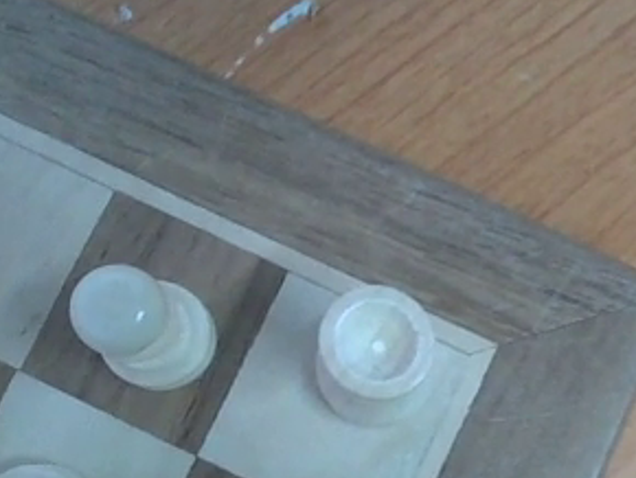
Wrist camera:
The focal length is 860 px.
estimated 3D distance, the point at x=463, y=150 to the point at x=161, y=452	7.8 cm.
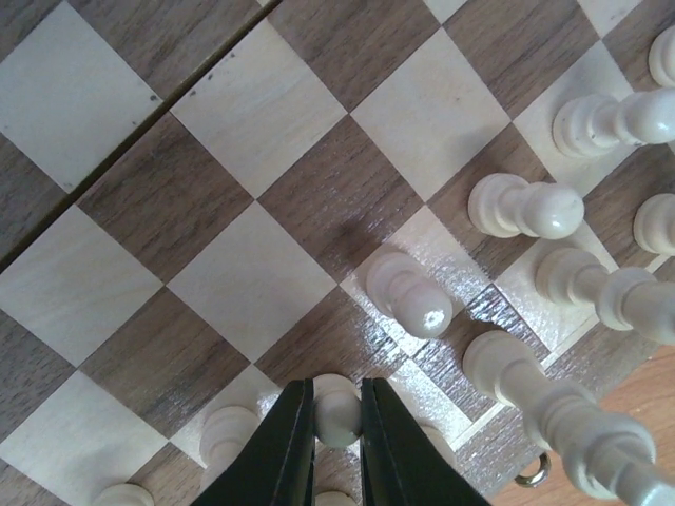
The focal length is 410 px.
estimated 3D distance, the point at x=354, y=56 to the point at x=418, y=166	3.0 cm.
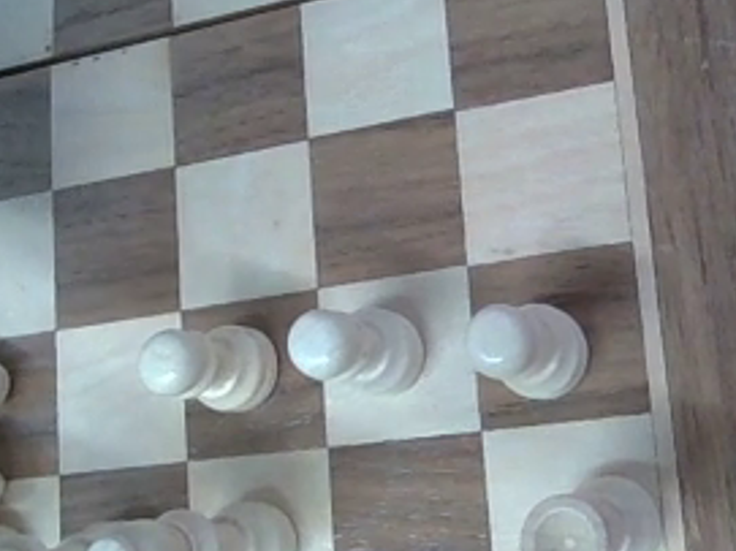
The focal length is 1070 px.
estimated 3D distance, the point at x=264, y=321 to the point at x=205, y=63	5.6 cm.
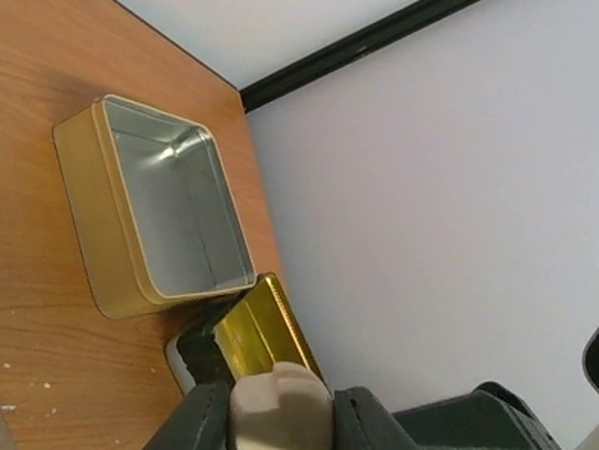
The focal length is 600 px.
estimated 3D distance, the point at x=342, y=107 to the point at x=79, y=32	43.9 cm.
